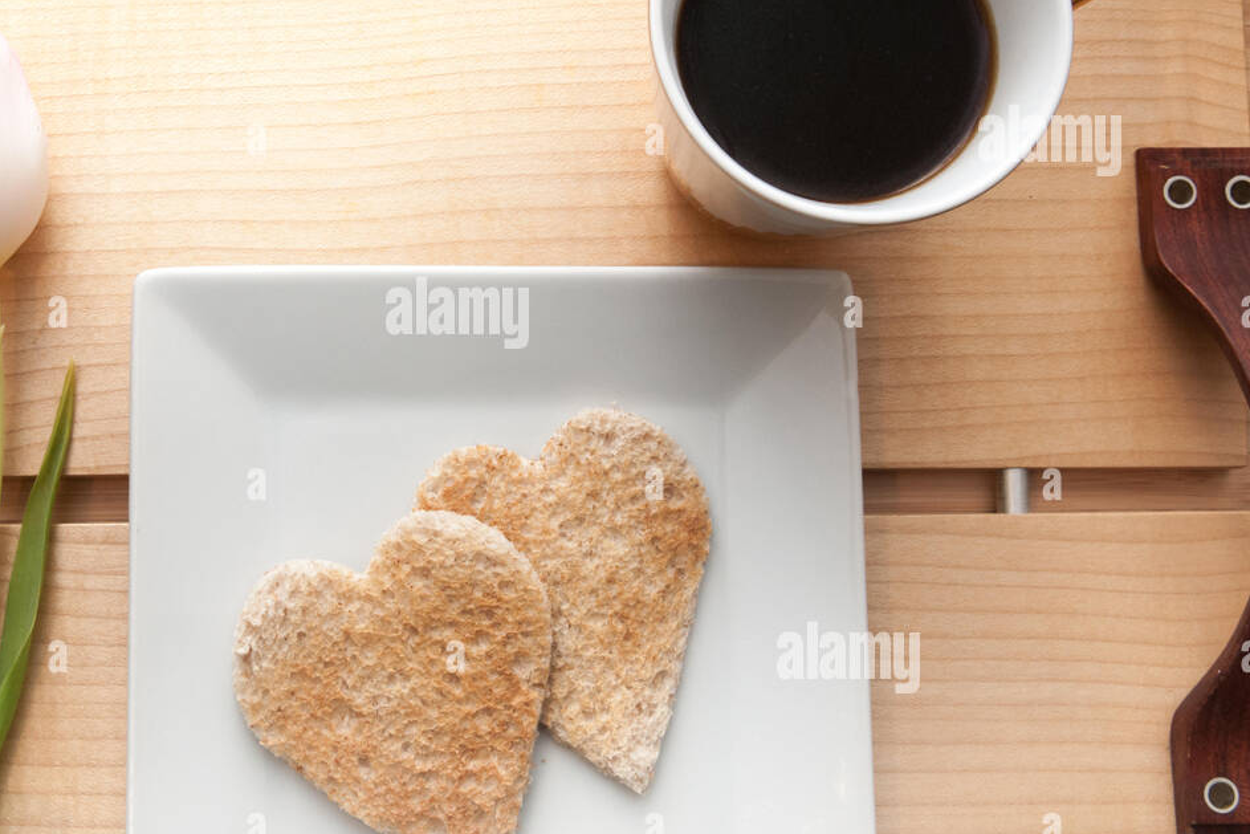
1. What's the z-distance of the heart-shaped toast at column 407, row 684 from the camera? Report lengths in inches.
It's 15.1 inches away.
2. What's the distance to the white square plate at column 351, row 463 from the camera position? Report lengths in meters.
About 0.397 meters.
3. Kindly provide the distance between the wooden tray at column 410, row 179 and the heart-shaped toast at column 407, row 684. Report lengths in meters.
The distance is about 0.122 meters.
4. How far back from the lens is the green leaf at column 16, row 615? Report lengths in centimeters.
It's about 38.8 centimeters away.
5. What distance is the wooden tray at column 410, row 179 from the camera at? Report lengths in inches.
16.0 inches from the camera.
